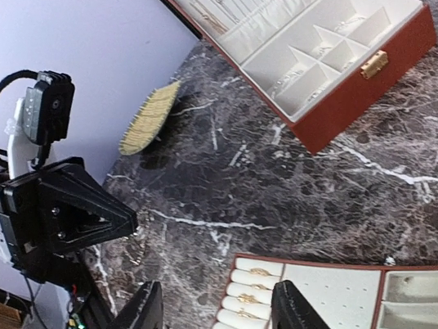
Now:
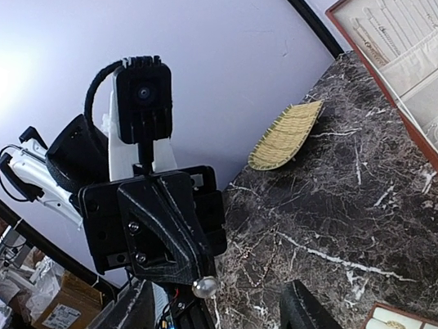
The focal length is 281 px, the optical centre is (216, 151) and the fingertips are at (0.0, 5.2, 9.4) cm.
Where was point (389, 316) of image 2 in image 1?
[251, 264]
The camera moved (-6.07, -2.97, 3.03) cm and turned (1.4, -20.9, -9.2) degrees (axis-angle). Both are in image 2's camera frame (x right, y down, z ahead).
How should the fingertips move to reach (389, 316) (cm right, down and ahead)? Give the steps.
Same point in image 1: (251, 264)
Lens distortion: too large to triangulate
Depth ~ 20.4 cm
Right of the camera ~ 16.8 cm
Down from the camera ~ 15.9 cm
Offset = (right, down, depth) - fingertips = (16.8, 15.9, 20.4) - (0.0, 5.2, 9.4) = (16.8, 10.7, 11.0) cm
Between the fingers? no
